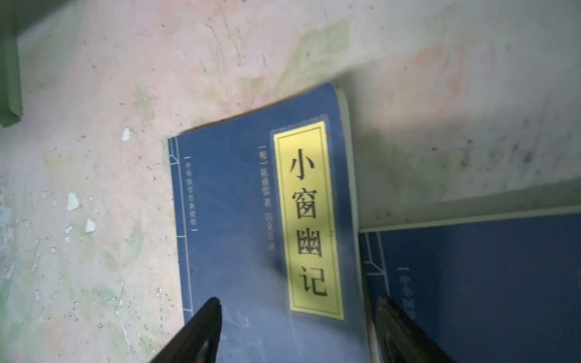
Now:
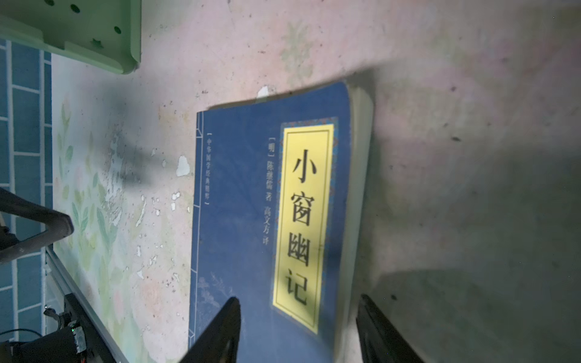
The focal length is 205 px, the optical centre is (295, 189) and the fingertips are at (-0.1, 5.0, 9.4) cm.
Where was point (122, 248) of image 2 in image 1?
[17, 300]
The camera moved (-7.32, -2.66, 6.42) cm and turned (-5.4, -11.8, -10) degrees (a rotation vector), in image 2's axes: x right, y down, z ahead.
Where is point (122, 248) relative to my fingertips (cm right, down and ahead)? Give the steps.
Match in image 1: (17, 300)
Lens distortion: small, but non-square pixels can throw off triangulation
Depth by eye ≈ 25.5 cm
Right of the camera ≈ -21.6 cm
Down from the camera ≈ 6.9 cm
Offset = (right, down, depth) − fingertips = (-21.6, 6.9, 25.5) − (-0.1, 5.0, 9.4) = (-21.5, 1.9, 16.1) cm
Between the fingers? no
